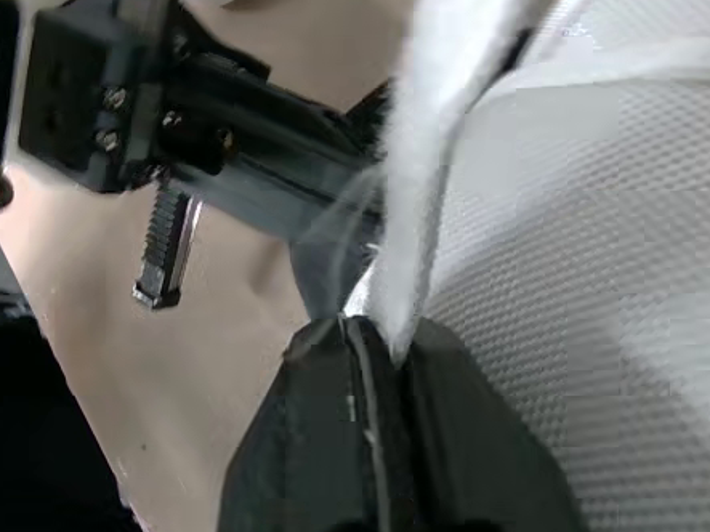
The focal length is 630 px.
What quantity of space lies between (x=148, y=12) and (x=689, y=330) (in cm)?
12.6

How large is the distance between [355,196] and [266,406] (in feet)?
0.227

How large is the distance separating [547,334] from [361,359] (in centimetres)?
3.0

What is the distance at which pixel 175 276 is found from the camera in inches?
7.37

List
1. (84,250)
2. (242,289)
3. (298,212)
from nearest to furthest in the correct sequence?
1. (298,212)
2. (242,289)
3. (84,250)

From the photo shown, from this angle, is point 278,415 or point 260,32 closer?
point 278,415

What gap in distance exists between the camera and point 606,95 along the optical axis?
9.6 centimetres

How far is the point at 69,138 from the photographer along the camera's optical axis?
142 millimetres

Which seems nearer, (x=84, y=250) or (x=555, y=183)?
(x=555, y=183)

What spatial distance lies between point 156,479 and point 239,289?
81 mm

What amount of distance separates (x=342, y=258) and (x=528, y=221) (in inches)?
1.91

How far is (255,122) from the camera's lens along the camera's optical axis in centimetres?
14.1

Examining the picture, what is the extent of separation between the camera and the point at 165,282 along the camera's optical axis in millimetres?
185

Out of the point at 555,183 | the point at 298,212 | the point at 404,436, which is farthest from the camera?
the point at 298,212

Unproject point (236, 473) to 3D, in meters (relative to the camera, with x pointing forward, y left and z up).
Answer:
(0.063, 0.012, -0.021)

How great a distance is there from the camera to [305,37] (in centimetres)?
21.3

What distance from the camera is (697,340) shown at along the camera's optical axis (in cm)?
7.5

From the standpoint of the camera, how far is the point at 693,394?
73mm

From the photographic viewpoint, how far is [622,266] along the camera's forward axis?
0.275 ft

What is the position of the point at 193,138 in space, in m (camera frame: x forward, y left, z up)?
(0.146, 0.038, 0.030)

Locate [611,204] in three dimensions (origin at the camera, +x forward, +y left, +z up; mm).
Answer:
(87, -34, 8)

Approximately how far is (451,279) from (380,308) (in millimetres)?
25
